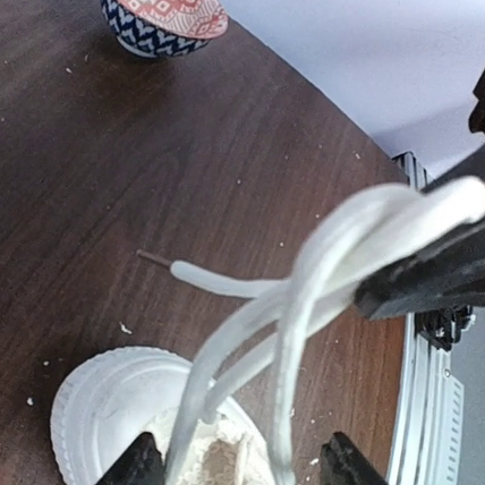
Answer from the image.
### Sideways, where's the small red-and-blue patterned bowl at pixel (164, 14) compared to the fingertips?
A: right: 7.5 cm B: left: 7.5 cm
B

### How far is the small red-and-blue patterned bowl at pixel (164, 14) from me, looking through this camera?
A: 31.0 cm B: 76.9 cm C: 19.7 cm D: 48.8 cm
A

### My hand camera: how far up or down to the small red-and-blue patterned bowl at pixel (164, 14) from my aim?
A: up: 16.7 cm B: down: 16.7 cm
A

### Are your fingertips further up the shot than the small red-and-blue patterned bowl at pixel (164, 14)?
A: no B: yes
A

